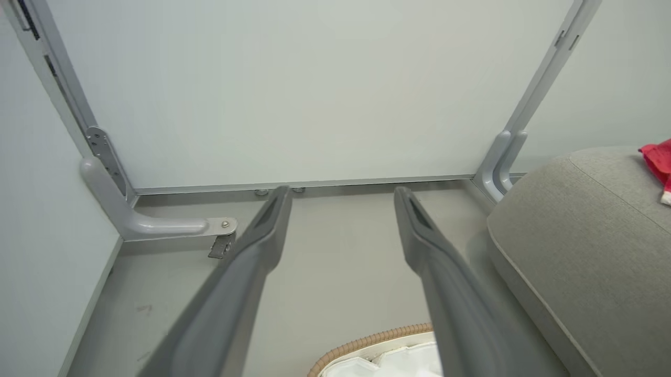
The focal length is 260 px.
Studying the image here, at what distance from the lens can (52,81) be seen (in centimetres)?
31.8

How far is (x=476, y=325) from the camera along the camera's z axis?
0.184 feet

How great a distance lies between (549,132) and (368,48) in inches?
25.76

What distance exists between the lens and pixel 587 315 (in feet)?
1.22

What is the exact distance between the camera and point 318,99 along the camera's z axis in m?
0.53

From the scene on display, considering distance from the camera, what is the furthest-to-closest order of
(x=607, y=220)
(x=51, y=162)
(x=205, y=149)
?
(x=205, y=149), (x=607, y=220), (x=51, y=162)

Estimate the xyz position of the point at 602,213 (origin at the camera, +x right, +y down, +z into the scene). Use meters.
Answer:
(0.404, 0.053, 0.370)

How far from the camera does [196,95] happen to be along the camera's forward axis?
46.5 centimetres

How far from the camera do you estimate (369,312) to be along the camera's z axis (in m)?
0.51

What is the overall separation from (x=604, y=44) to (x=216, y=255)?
3.382 feet

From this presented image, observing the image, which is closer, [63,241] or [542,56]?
[63,241]

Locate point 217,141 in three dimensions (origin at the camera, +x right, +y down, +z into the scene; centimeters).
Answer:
(-25.0, -7.9, 53.6)

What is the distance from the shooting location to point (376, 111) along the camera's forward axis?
22.72 inches

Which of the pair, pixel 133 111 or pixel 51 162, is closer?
pixel 51 162

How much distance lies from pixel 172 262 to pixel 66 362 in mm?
232

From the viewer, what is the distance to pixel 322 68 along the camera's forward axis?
48.6cm

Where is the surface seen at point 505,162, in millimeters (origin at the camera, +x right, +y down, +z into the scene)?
(518, -50, 772)

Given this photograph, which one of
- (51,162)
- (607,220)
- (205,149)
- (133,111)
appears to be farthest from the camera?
(205,149)

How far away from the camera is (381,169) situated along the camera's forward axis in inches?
27.48

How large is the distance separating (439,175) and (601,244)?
1.397ft

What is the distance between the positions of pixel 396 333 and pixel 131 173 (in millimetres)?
598

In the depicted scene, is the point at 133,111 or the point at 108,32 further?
the point at 133,111

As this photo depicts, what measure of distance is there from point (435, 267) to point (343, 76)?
1.610 ft
